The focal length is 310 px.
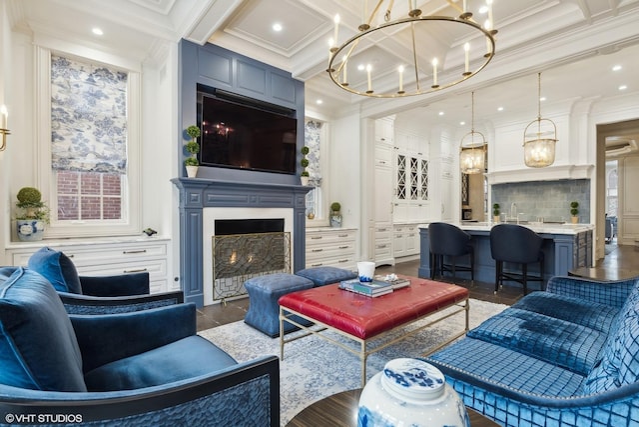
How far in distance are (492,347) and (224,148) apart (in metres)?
3.38

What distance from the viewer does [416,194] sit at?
24.3 feet

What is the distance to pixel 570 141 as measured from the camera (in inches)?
245

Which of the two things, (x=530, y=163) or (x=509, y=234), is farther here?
(x=530, y=163)

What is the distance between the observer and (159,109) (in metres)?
3.94

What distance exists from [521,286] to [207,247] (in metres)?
4.29

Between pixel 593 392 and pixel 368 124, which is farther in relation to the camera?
pixel 368 124

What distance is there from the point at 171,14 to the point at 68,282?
3.05 metres

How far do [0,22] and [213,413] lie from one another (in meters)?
3.48

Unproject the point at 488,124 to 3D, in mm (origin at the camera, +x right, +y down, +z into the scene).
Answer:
(3986, -2093, 7383)

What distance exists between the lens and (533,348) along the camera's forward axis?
1534 millimetres

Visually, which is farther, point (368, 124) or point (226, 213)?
point (368, 124)

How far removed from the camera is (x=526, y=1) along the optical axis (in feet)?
10.2

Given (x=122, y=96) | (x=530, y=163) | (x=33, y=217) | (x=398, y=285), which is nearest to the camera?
(x=398, y=285)

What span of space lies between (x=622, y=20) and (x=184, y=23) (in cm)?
435

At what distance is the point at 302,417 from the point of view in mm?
912

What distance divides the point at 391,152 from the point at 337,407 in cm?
583

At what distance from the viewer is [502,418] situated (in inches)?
40.4

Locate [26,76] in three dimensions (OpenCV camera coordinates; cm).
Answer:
(-297, -139, 318)

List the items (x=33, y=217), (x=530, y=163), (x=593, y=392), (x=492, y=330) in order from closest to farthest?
(x=593, y=392) < (x=492, y=330) < (x=33, y=217) < (x=530, y=163)

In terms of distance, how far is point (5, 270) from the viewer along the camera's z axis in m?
1.37

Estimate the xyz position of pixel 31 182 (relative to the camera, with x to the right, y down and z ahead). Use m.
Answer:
(-2.96, -0.32, 3.22)

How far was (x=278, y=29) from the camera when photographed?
3637 mm
